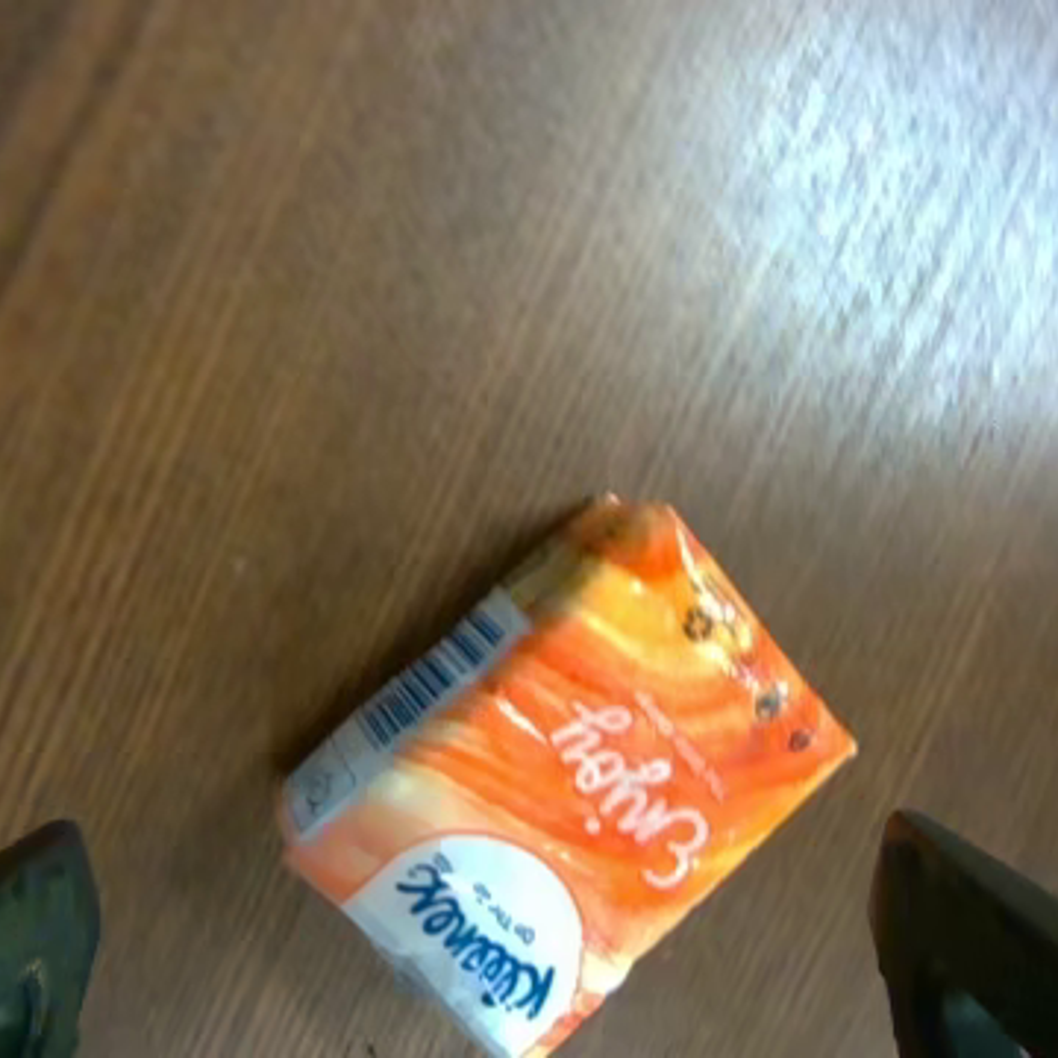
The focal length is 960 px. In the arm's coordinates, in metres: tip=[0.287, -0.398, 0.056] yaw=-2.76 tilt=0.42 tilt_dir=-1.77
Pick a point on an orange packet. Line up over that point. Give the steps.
Orange packet: pixel (536, 797)
Spot straight below the gripper: (418, 747)
Gap right in the picture ≈ 0.016 m
Gap up in the picture ≈ -0.008 m
Picture right, in the arm's axes = (cos(yaw), sin(yaw)) = (cos(-2.76), sin(-2.76)) = (-0.928, -0.372)
Picture up, in the arm's axes = (-sin(yaw), cos(yaw)) = (0.372, -0.928)
Move = gap right × picture right + gap up × picture up = 0.016 × (-0.928, -0.372) + (-0.008) × (0.372, -0.928) = (-0.018, 0.001) m
Target = tip + move = (0.287, -0.398) + (-0.018, 0.001) = (0.269, -0.397) m
Distance to move = √((-0.018)² + 0.001²) = 0.018 m
Lined up before moving (within 0.02 m)? 0.018 < 0.02, so yes
